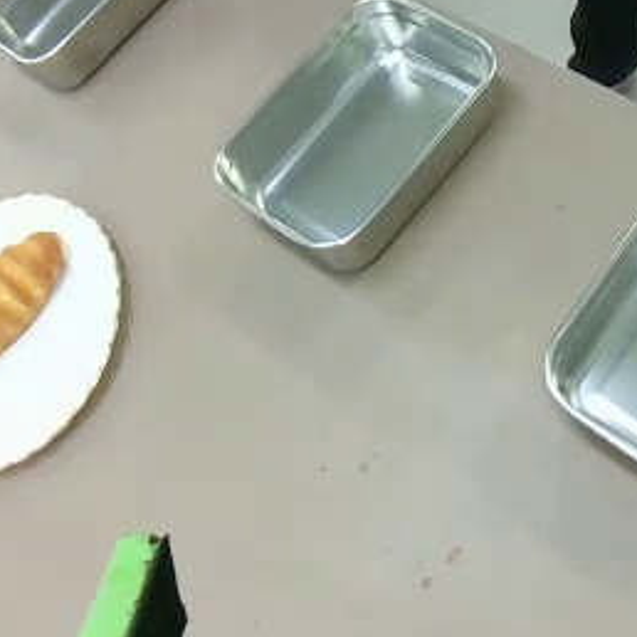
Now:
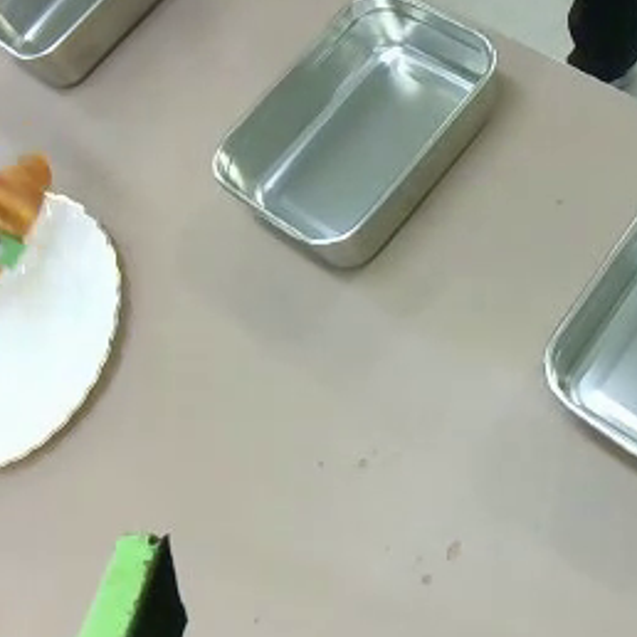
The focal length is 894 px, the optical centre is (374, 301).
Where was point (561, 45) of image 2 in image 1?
[562, 49]
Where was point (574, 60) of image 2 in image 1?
[574, 64]
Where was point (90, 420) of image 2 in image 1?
[90, 423]
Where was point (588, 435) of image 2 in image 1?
[588, 439]
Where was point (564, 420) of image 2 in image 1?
[564, 424]
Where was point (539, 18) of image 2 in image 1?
[540, 22]
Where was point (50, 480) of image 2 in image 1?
[51, 482]
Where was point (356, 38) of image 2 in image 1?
[357, 42]
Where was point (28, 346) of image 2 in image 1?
[29, 349]
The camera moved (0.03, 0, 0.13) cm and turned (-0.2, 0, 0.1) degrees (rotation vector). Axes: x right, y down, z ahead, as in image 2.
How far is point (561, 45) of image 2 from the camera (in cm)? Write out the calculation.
Same point in image 1: (562, 49)
Lens distortion: too large to triangulate
Depth: about 172.3 cm
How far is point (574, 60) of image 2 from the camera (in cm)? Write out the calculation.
Same point in image 1: (574, 64)
Lens distortion: too large to triangulate
Depth: about 160.3 cm
